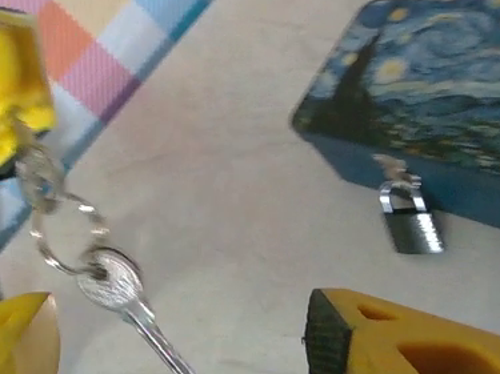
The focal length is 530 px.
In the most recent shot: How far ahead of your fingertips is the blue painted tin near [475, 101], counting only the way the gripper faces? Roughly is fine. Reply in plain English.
Roughly 203 mm.
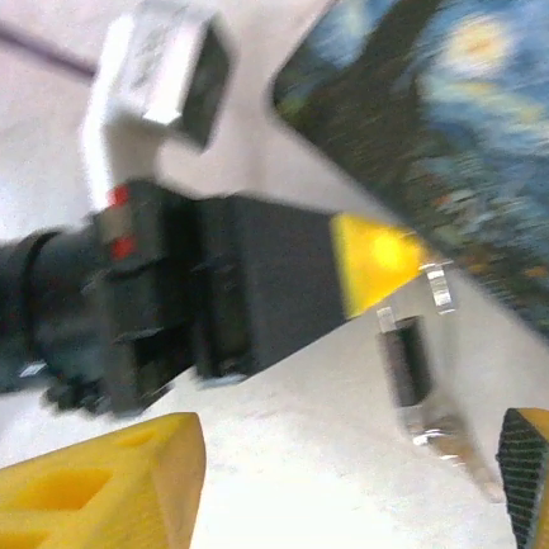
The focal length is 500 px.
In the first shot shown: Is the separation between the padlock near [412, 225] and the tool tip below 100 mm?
No.
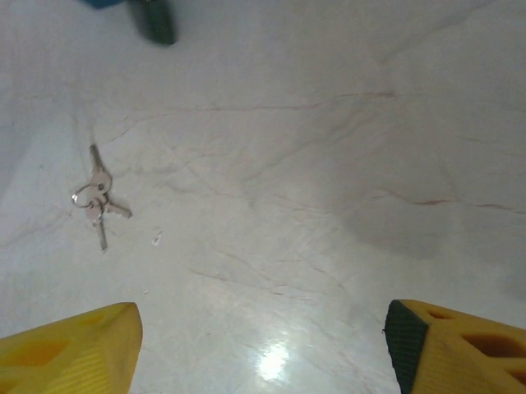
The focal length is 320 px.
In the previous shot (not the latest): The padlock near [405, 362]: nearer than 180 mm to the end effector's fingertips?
Yes.
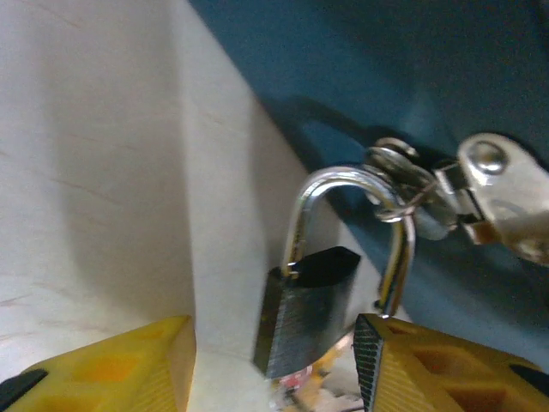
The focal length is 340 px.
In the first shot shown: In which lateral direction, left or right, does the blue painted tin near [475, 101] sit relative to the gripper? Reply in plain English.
My answer: right.
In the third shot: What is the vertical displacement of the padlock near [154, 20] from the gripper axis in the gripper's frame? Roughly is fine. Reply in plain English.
I'd say 84 mm up.
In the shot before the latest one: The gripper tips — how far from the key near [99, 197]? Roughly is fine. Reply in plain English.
Roughly 188 mm.
